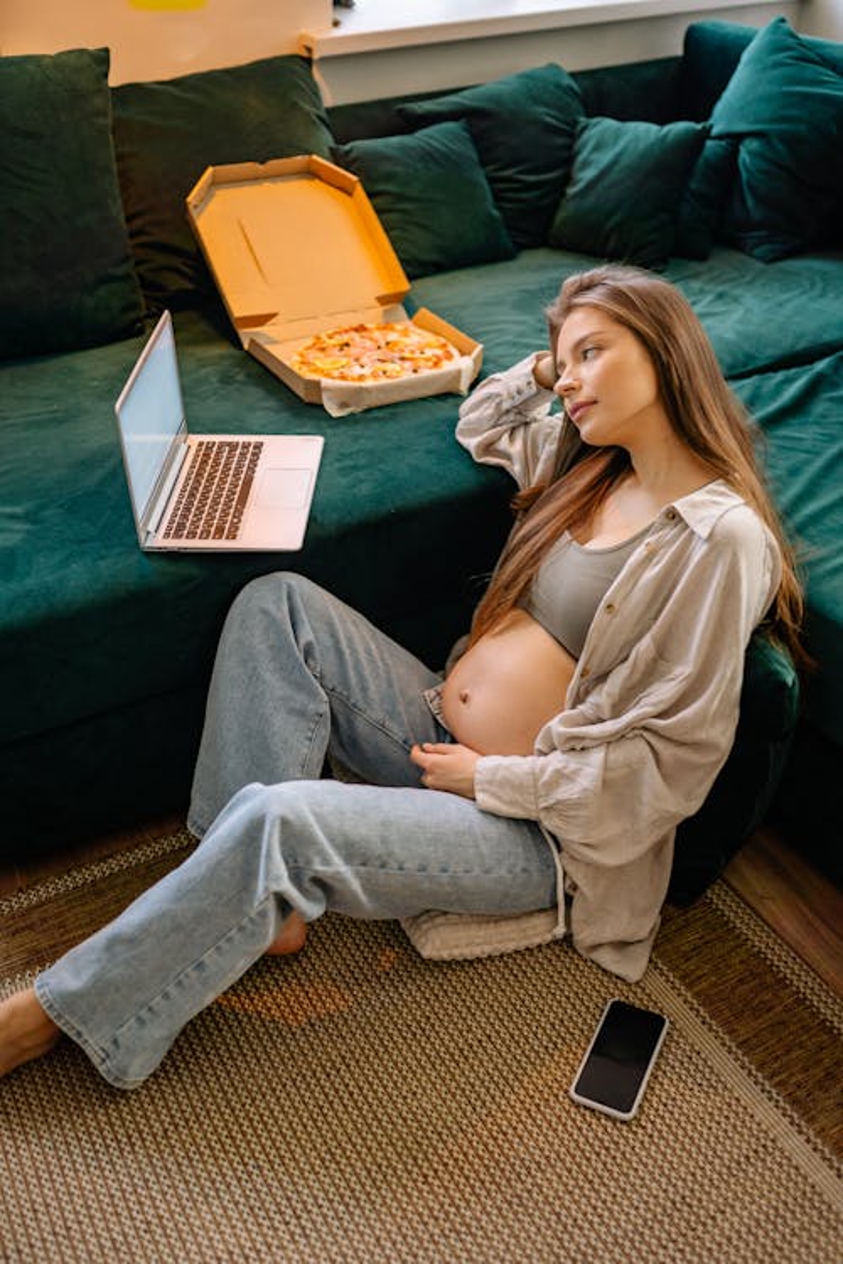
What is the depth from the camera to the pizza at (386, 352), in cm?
201.4
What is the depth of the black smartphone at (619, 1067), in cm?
140.2
